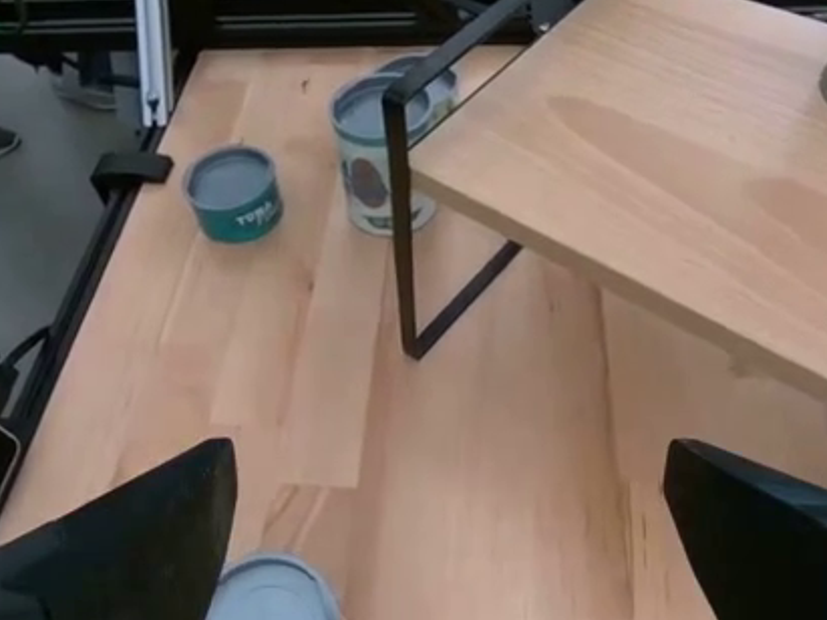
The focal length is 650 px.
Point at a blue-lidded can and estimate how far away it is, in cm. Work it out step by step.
Location: (232, 184)
Edges: (196, 212), (275, 176)
Apparent size = sqrt((275 - 196)^2 + (212 - 176)^2) = 87 px
True size: about 5.8 cm
Depth = focal length * true size / apparent size = 650 * 5.8 / 87 = 43.3 cm
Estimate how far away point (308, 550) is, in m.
0.330
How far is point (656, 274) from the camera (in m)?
0.230
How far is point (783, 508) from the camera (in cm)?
7.9
